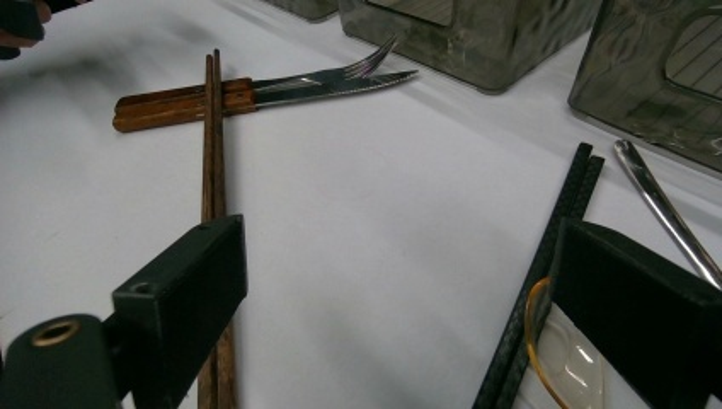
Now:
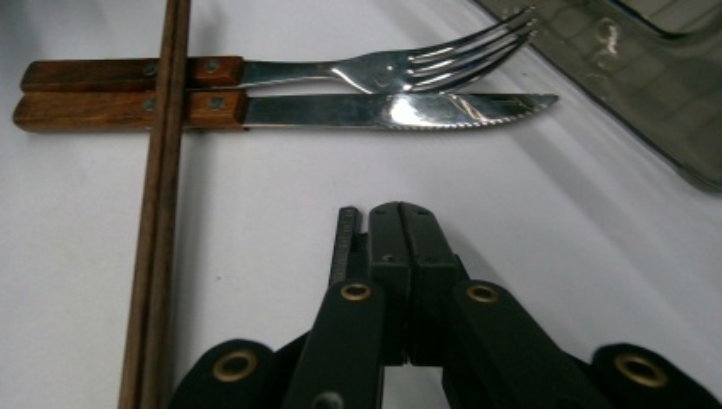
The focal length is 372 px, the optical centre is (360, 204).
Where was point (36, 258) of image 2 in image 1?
[132, 184]
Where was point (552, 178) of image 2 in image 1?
[420, 101]
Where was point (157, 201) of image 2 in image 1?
[213, 134]
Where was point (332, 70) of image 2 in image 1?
[302, 79]
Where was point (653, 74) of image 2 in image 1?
[448, 46]
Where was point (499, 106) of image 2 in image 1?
[389, 78]
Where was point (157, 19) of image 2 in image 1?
[193, 76]
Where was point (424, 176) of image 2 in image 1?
[357, 111]
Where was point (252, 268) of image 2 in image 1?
[268, 161]
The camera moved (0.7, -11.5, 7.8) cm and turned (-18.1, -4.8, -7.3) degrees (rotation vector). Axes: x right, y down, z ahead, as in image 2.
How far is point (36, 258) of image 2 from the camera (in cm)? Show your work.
Same point in image 1: (132, 184)
Lens distortion: small
With the camera's turn undone = (132, 184) rotated by (18.1, 4.8, 7.3) degrees = (169, 35)
Disparity in y = 35 - 258 = -223 px
Pixels from centre = 35 - 204 = -169 px
Depth = (focal length * move down - pixels from centre * move ahead) / disparity = (372 * (-11.5) - (-169) * 7.8) / (-223) = (-4278 - (-1318.2)) / (-223) = -2959.8 / (-223) = 13.3 cm
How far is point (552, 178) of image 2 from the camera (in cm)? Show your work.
Same point in image 1: (420, 101)
Lens distortion: small
With the camera's turn undone = (420, 101) rotated by (18.1, 4.8, 7.3) degrees = (488, -34)
Disparity in y = -34 - 178 = -212 px
Pixels from centre = -34 - 204 = -238 px
Depth = (focal length * move down - pixels from centre * move ahead) / disparity = (372 * (-11.5) - (-238) * 7.8) / (-212) = (-4278 - (-1856.4)) / (-212) = -2421.6 / (-212) = 11.4 cm
